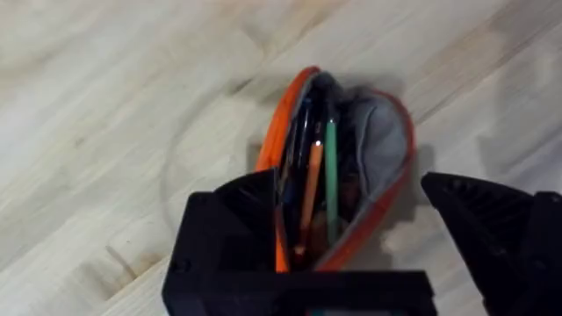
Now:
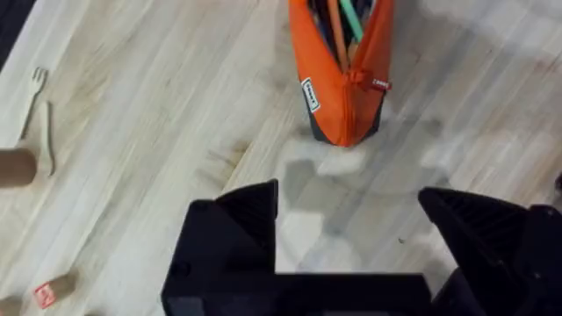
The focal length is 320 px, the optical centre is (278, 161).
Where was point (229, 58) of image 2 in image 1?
[172, 149]
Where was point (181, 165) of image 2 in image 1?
[65, 250]
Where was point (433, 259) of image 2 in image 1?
out of view
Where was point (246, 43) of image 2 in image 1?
[199, 141]
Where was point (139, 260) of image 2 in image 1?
out of view
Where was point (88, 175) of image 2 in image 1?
out of view
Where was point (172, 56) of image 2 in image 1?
[99, 115]
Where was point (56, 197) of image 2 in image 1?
out of view
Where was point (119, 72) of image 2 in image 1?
[18, 102]
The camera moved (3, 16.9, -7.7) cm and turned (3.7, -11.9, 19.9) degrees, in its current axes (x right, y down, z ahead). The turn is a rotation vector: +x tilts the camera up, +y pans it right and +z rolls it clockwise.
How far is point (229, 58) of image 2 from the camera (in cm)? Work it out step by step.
In image 1: (172, 149)
Lens distortion: small
Corrected for the turn = (172, 149) rotated by (-3.7, 11.9, -19.9) degrees = (246, 194)
Parallax in y = 194 - 58 = 136 px
Pixels from centre = 194 - 161 = 33 px
Depth = (focal length * move down - pixels from centre * move ahead) / parallax = (320 * 16.9 - 33 * (-7.7)) / 136 = (5408 - (-254.1)) / 136 = 5662.1 / 136 = 41.6 cm
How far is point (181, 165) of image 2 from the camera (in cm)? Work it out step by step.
In image 1: (65, 250)
Lens distortion: small
Corrected for the turn = (65, 250) rotated by (-3.7, 11.9, -19.9) degrees = (187, 315)
Parallax in y = 315 - 165 = 150 px
Pixels from centre = 315 - 161 = 154 px
Depth = (focal length * move down - pixels from centre * move ahead) / parallax = (320 * 16.9 - 154 * (-7.7)) / 150 = (5408 - (-1185.8)) / 150 = 6593.8 / 150 = 44.0 cm
